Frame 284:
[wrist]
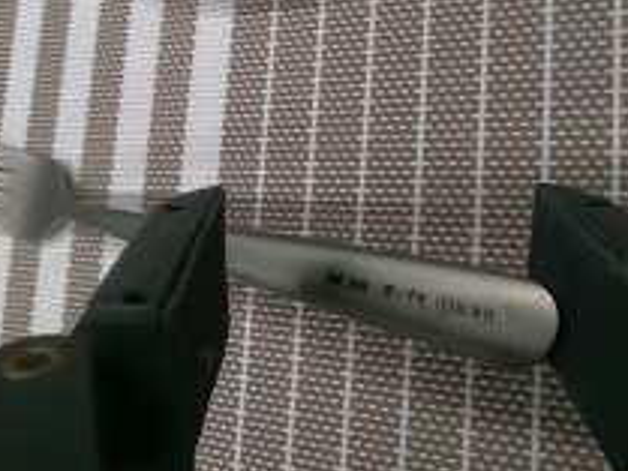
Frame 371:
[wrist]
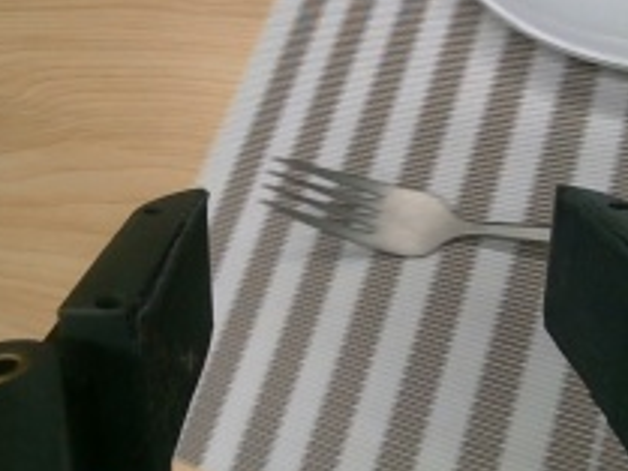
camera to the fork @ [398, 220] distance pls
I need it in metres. 0.220 m
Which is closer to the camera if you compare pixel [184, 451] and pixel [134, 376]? Pixel [134, 376]
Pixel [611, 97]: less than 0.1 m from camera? No
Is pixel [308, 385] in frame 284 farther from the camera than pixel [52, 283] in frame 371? No
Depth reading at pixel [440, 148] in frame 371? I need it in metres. 0.226 m
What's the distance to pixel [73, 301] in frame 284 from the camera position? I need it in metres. 0.176 m
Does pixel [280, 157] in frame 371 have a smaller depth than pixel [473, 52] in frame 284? No
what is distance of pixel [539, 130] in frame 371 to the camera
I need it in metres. 0.214 m
